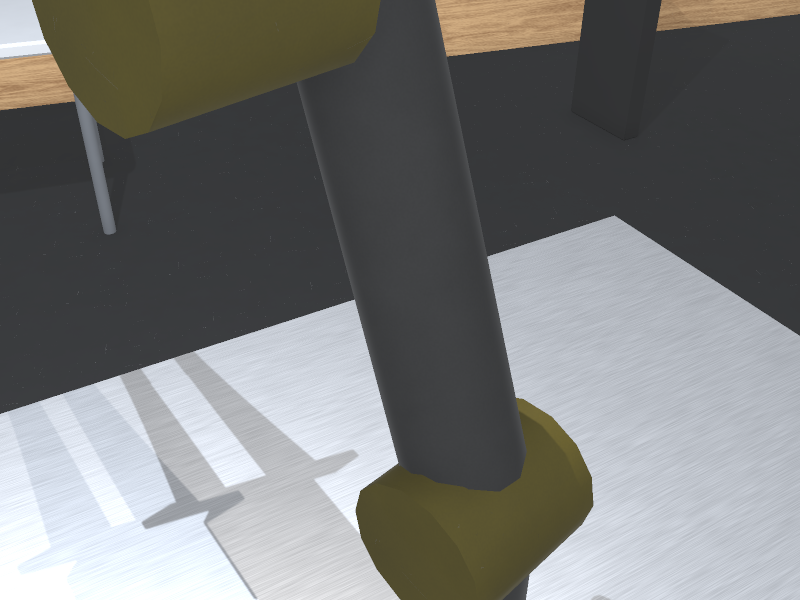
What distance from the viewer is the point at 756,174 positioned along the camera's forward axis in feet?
7.529

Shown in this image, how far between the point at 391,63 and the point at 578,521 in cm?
19.0

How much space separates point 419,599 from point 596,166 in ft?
6.928

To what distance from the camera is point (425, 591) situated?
1.068 ft

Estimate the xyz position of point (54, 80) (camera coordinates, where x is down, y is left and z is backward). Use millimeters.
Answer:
(-650, 1023, -2605)

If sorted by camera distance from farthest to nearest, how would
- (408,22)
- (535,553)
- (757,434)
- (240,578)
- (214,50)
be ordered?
(757,434)
(240,578)
(535,553)
(408,22)
(214,50)

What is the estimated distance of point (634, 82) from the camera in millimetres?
2355

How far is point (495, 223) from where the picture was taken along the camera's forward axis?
2.082m

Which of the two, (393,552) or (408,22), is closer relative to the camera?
(408,22)

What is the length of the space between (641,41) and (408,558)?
2.202 metres

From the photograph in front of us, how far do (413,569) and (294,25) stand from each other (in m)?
0.201

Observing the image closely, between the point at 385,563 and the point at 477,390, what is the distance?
0.290 ft

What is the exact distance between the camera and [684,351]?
66.4 centimetres

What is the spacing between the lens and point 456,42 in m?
2.971

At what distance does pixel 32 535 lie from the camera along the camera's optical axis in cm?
51.9

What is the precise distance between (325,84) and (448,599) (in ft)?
0.604

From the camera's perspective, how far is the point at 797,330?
1.749 metres

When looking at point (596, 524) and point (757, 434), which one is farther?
point (757, 434)

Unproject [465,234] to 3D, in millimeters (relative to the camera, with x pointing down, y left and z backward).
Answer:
(-21, -21, -283)

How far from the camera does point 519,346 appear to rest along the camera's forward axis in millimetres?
668

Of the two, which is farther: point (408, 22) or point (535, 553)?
point (535, 553)

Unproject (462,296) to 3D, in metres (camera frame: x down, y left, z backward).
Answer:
(-0.001, -0.020, -0.287)

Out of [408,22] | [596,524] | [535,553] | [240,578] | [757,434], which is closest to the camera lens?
[408,22]
